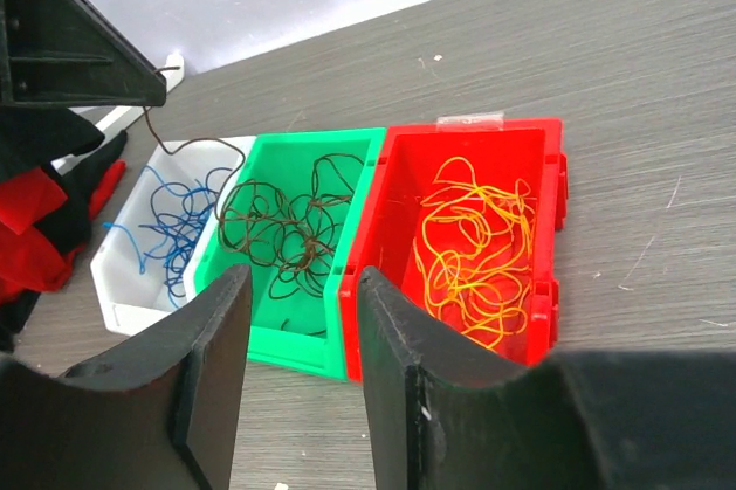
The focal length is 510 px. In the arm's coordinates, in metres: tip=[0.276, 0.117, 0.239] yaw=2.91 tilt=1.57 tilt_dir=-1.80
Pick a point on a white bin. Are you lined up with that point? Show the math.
White bin: at (132, 294)
Spot straight below the gripper: (463, 460)
Error right in the image ≈ -0.264 m
Error up in the image ≈ 0.163 m
Image right, in the arm's axes = (cos(yaw), sin(yaw)) = (cos(2.91), sin(2.91)) = (-0.973, 0.230)
Image up, in the arm's axes = (-sin(yaw), cos(yaw)) = (-0.230, -0.973)
Move = error right × image right + error up × image up = -0.264 × (-0.973, 0.230) + 0.163 × (-0.230, -0.973) = (0.219, -0.219) m
New position = tip + move = (0.276, 0.117) + (0.219, -0.219) = (0.495, -0.102) m
Length of the move = √(0.219² + (-0.219)²) = 0.310 m
Lined up (within 0.02 m)? 0.310 ≥ 0.02, so no
